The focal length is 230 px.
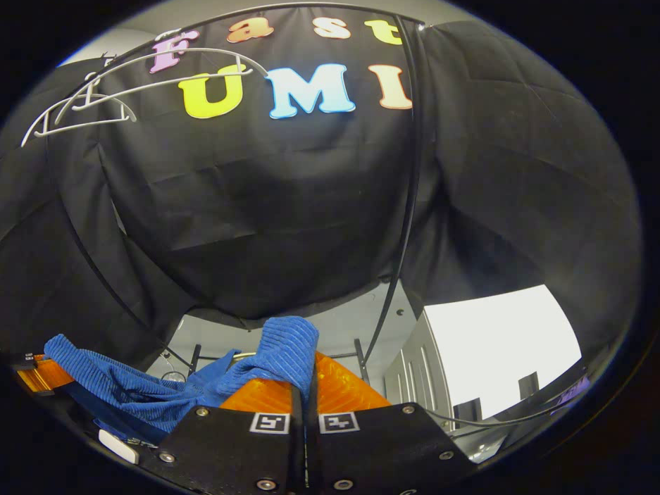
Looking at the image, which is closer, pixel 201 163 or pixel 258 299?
pixel 201 163

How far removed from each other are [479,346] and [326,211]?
0.820 metres

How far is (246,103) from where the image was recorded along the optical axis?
25.55 inches

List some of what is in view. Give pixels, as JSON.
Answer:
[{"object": "blue garment", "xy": [148, 386]}]

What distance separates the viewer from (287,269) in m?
1.112

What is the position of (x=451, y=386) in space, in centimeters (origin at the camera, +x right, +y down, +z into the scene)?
(25.2, 30.4, 31.4)

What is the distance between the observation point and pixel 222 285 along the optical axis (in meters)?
1.078

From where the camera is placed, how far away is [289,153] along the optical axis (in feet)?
2.625

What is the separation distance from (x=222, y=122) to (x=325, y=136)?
41.2cm

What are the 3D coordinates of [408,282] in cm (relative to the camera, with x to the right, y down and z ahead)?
(47.5, 23.4, 127.5)

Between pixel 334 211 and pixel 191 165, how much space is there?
657 millimetres

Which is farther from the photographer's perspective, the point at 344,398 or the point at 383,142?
the point at 383,142

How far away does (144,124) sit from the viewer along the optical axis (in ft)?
1.784

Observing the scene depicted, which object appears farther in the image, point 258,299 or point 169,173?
point 258,299

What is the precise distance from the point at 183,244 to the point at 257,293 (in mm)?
503

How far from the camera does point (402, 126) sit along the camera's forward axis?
811mm

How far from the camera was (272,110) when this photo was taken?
69.1 cm

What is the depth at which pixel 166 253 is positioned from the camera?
873 millimetres
